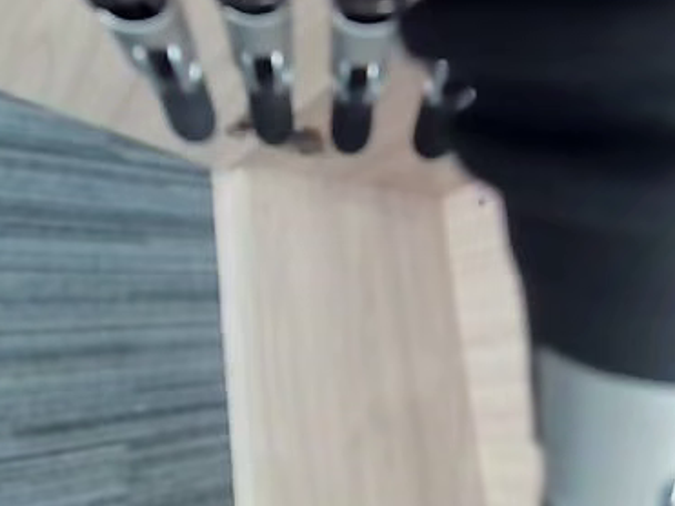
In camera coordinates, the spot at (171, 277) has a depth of 64.8 centimeters.
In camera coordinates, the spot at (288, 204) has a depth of 68.7 centimeters.
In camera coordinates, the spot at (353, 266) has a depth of 72.3 centimeters.
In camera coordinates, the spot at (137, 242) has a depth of 63.3 centimeters.
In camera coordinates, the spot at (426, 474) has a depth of 71.5 centimeters.
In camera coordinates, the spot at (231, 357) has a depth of 65.4 centimeters.
